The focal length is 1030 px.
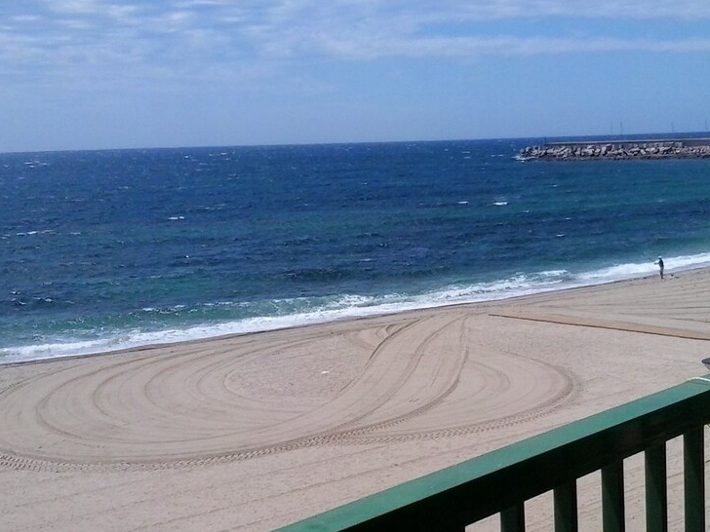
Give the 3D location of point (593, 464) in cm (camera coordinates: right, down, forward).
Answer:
(47, 39, 200)

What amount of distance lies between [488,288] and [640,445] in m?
28.5

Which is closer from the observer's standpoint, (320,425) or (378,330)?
(320,425)

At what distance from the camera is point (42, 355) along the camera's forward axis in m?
22.7

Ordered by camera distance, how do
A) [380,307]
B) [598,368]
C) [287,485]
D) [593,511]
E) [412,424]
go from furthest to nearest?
[380,307] > [598,368] > [412,424] > [287,485] > [593,511]

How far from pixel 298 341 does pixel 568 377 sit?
6.94 meters

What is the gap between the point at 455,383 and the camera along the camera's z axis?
15862 mm

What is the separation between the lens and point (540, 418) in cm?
1343

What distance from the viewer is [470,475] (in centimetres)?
177

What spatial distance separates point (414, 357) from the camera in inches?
717

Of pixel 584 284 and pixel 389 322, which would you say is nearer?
pixel 389 322

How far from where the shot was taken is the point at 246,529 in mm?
9861

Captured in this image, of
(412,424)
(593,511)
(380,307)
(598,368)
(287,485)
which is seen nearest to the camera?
(593,511)

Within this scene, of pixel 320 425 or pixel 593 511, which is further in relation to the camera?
pixel 320 425

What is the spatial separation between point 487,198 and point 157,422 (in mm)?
62742

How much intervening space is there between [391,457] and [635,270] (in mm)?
22259

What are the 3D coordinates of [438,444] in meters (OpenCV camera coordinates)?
(1.02, 2.20, 12.51)

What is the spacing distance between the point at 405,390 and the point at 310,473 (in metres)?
4.31

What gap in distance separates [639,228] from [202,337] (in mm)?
30069

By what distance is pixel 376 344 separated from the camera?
780 inches

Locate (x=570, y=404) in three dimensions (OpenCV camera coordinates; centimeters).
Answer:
(296, 191, 1398)

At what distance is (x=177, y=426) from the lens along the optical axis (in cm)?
1453

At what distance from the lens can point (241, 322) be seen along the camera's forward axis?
26444 mm
